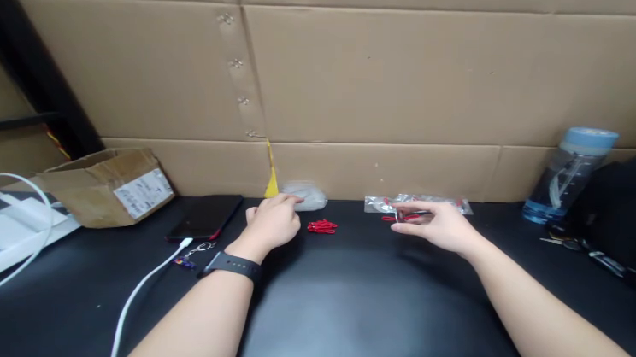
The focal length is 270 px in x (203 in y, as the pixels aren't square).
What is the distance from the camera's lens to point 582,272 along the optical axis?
0.364 m

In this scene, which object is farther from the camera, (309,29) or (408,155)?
(408,155)

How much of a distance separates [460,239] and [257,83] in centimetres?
45.8

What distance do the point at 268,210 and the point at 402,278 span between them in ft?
0.804

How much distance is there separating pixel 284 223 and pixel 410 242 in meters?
0.221

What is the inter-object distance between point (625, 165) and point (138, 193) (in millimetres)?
929

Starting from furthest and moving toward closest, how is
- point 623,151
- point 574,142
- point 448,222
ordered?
point 623,151
point 574,142
point 448,222

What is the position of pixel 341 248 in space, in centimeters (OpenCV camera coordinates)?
(4.1, 15.6, 44.9)

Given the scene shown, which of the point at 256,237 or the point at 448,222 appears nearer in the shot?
the point at 448,222

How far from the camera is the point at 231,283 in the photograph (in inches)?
12.39

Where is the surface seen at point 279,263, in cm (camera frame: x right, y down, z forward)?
(-5.7, 17.4, 42.8)

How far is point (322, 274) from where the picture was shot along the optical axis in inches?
15.62

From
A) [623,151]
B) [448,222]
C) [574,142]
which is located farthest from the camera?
[623,151]

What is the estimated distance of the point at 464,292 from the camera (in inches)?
13.49

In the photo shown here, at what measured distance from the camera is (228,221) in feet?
1.775

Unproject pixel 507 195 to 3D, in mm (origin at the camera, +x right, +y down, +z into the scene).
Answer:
(429, 53, 541)

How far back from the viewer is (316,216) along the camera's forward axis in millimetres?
547

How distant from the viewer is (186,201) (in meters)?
0.686

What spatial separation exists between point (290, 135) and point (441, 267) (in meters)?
0.411

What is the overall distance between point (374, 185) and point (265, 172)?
23.6cm

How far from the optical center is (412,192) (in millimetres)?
574

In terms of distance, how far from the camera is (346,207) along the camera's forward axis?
57.7 cm
